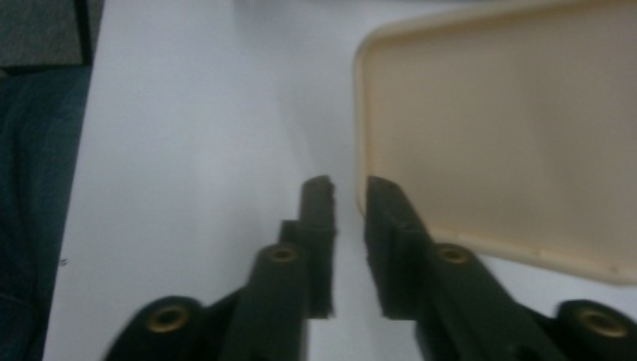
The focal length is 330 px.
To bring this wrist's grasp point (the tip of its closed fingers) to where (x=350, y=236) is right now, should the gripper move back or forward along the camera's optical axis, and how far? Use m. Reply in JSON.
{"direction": "forward", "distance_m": 0.057}

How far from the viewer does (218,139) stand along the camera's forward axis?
0.183 metres

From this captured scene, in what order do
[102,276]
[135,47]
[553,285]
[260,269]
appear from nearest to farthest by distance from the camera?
[260,269] < [102,276] < [553,285] < [135,47]

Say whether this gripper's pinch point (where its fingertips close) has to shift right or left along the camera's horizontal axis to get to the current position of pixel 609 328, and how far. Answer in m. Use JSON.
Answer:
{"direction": "right", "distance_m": 0.040}

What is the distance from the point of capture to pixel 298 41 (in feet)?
0.725

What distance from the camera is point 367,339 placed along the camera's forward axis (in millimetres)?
150

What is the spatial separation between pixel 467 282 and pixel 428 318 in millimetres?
12

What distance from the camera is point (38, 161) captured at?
218 millimetres

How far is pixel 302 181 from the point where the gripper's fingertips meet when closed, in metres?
0.069

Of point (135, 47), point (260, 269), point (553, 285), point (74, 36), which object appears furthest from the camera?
point (74, 36)

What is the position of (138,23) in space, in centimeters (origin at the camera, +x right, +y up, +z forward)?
(-11.6, 10.2, 21.0)

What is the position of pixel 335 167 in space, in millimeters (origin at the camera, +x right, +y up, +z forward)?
(10, 7, 185)

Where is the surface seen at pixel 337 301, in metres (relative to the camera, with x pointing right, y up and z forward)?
(0.009, -0.058, 0.155)

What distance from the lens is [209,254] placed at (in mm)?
157

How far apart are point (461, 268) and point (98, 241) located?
6.27 inches

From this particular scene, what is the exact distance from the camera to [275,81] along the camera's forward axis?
0.669 feet

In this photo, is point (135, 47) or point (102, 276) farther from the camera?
point (135, 47)

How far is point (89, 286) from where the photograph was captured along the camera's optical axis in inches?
5.70

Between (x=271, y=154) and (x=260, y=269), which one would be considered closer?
(x=260, y=269)

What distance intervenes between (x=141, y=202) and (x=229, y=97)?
7.7cm

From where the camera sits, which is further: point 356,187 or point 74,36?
point 74,36

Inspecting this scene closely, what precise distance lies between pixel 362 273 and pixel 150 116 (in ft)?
0.471

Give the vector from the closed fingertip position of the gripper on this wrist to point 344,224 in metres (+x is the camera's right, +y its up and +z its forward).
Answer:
(0.005, -0.017, 0.060)

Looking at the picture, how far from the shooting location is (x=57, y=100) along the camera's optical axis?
0.235 metres

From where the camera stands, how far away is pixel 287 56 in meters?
0.214

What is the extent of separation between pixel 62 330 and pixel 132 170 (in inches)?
3.00

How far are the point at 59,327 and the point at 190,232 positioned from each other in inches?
2.50
